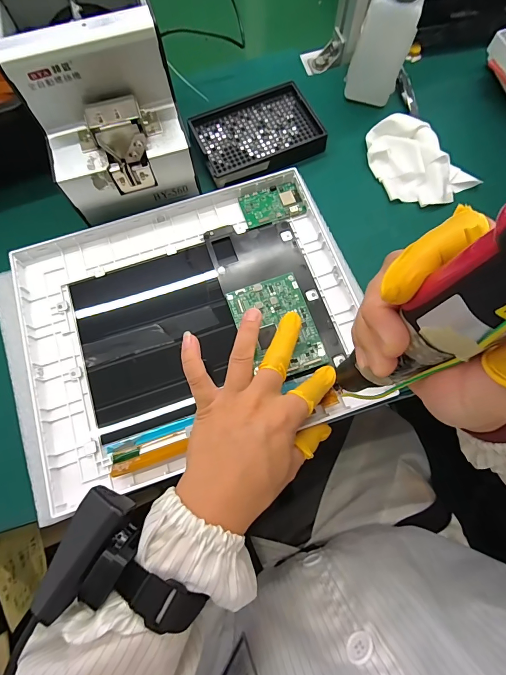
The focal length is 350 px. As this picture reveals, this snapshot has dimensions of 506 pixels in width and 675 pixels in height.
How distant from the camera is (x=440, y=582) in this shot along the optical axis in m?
0.271

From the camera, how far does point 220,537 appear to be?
0.221 meters

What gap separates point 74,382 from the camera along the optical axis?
32.5 cm

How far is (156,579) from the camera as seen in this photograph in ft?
0.698

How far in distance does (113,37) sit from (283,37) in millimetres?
679

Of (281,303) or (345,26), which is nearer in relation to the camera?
(281,303)

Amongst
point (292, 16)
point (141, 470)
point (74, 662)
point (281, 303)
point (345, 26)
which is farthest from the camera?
point (292, 16)

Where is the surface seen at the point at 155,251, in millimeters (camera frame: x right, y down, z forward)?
(-100, -89, 361)

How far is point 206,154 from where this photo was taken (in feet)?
1.297

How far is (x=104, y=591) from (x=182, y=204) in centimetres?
33.3

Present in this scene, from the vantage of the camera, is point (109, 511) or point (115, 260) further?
point (115, 260)

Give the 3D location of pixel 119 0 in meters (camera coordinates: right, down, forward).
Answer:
(-0.121, -0.304, 0.317)

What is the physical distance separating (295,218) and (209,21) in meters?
0.283

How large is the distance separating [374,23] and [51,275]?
0.416 meters

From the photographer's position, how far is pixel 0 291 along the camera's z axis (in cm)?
35.4

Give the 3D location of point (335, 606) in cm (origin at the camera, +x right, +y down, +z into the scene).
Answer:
(6.5, 21.1, 27.6)

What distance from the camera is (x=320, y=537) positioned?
444 millimetres

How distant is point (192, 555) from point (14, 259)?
12.61 inches

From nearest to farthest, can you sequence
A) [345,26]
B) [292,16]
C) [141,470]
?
1. [141,470]
2. [345,26]
3. [292,16]

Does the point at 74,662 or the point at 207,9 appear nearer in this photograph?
the point at 74,662

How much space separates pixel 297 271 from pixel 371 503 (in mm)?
314

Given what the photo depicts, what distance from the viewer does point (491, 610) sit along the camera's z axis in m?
0.237

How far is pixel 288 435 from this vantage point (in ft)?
0.835
